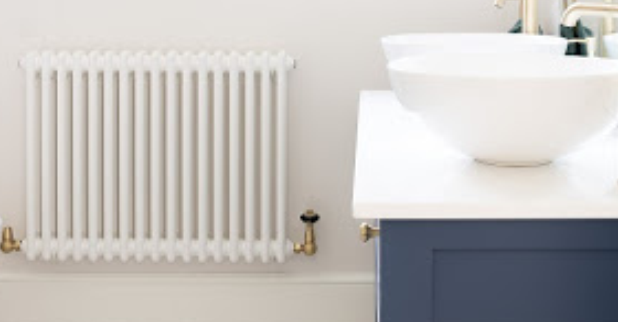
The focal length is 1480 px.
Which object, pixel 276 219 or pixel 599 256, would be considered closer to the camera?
pixel 599 256

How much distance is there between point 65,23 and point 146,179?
1.60 feet

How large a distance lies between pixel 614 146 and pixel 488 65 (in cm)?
25

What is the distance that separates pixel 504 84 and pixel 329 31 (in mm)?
2096

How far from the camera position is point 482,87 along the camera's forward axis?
1.99m

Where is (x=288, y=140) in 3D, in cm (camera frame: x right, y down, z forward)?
(-6, -6, 408)

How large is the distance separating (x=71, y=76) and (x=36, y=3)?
23 centimetres

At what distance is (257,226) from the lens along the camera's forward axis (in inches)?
161

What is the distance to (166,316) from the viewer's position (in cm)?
411

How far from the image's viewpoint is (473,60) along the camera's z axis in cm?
248

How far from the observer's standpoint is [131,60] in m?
3.97

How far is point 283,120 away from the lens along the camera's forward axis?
13.0 ft

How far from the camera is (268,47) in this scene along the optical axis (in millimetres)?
4058

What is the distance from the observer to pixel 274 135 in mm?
4053

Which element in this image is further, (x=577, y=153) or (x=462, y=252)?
(x=577, y=153)

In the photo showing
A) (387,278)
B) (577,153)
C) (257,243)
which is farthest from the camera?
(257,243)

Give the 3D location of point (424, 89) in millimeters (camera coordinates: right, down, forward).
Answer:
(161, -100, 2054)

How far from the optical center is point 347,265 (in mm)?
4120

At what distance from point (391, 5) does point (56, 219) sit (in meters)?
1.10

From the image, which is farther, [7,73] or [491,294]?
[7,73]

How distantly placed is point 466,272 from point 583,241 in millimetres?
151

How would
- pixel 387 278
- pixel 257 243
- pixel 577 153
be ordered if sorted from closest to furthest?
pixel 387 278, pixel 577 153, pixel 257 243

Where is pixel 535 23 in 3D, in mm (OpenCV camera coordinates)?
(513, -313, 3358)
